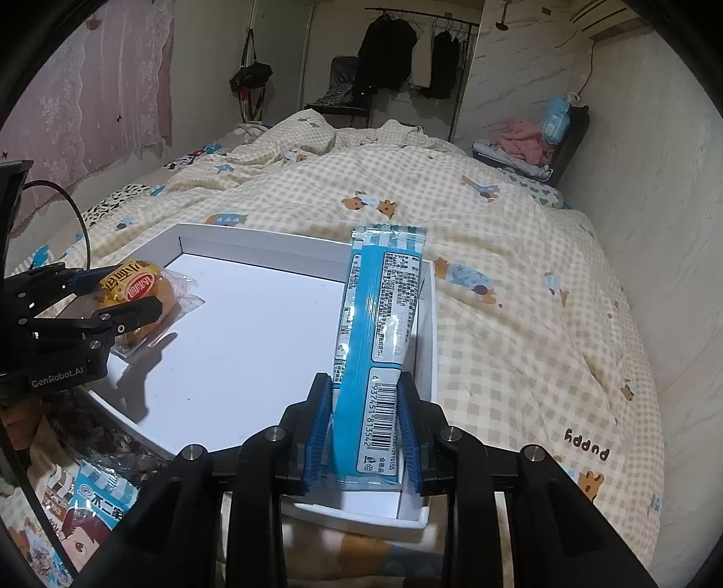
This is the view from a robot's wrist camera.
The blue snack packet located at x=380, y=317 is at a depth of 126 mm.
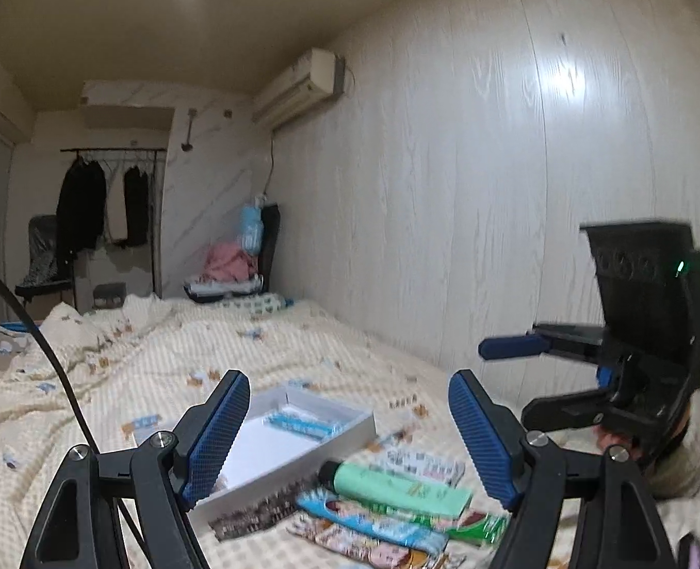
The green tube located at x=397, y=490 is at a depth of 237 mm.
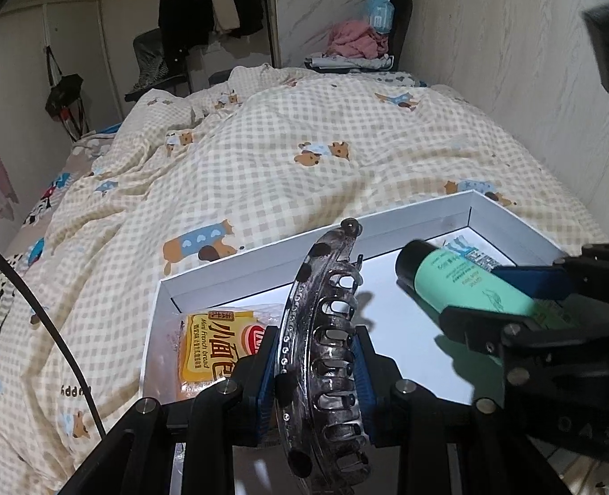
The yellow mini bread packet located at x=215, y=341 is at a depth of 115 mm.
